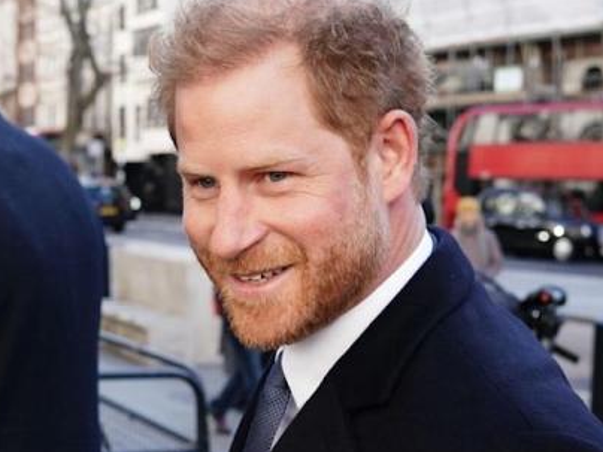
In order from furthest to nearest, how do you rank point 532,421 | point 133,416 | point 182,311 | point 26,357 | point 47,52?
point 47,52 > point 182,311 > point 133,416 > point 26,357 > point 532,421

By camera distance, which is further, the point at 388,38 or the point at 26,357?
the point at 26,357

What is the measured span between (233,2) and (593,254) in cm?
2439

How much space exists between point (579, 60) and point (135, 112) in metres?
23.8

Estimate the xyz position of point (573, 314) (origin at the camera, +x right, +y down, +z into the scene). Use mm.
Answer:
(3072, 992, 15492)

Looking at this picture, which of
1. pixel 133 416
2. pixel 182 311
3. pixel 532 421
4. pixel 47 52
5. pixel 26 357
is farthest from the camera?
pixel 47 52

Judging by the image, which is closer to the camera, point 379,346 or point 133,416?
point 379,346

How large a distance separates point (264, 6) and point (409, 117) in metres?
0.19

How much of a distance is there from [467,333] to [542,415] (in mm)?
141

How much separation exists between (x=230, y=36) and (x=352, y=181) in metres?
0.19

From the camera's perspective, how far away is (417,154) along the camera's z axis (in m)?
1.46

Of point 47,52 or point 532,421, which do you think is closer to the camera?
point 532,421

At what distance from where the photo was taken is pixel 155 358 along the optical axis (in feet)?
15.1

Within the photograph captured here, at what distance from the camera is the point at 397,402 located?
1.34m

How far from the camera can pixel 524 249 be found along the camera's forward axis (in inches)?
989

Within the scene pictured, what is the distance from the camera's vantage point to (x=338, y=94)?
1.37 meters

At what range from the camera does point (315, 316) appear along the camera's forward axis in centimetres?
141

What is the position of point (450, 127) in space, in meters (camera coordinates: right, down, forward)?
(3.54, -2.34, 32.93)

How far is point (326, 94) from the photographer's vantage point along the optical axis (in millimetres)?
1370

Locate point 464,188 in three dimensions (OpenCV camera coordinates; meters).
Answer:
(3.65, -0.83, 30.82)

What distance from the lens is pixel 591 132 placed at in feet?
90.6

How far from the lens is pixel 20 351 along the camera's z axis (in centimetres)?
218

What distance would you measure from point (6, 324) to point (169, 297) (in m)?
10.0
